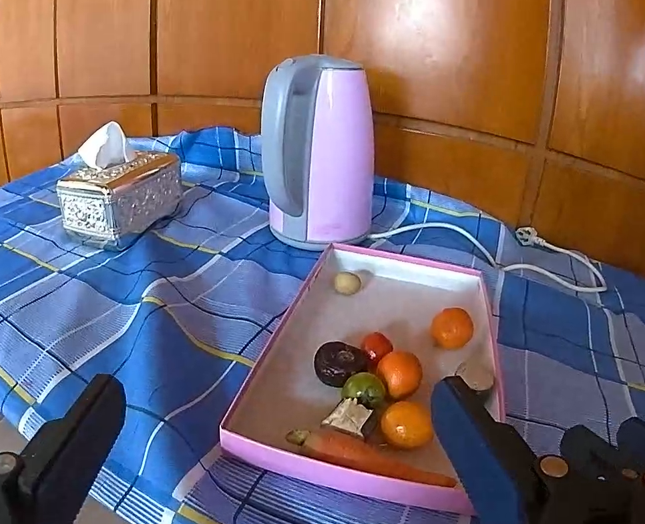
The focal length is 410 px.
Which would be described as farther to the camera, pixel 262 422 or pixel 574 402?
pixel 574 402

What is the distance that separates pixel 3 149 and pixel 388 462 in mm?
1502

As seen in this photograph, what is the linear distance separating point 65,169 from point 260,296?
0.71 meters

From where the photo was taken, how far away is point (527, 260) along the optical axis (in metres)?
0.57

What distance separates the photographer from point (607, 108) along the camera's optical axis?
0.51 meters

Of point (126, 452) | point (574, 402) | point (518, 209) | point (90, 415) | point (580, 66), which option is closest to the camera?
point (90, 415)

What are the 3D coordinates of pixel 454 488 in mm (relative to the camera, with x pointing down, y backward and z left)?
(136, -213, -83)

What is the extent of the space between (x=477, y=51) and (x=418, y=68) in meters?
0.10

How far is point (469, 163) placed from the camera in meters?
0.64

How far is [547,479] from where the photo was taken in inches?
2.83

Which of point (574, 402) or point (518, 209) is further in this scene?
point (518, 209)

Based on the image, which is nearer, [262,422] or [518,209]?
[262,422]

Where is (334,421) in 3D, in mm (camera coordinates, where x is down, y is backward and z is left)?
(105, -257, -10)

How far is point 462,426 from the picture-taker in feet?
0.33

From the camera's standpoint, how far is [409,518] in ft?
0.71

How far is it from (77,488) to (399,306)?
1.269 feet

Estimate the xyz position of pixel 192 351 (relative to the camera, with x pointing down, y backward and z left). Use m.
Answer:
(0.078, -0.338, 0.111)

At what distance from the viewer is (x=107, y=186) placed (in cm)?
46.9

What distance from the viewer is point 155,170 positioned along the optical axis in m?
0.55

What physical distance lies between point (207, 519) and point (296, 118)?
0.42 meters

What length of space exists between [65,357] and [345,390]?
247 mm

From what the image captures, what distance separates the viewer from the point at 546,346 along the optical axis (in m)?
0.40

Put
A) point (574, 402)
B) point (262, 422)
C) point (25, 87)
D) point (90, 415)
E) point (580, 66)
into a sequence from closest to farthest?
point (90, 415) < point (262, 422) < point (574, 402) < point (580, 66) < point (25, 87)
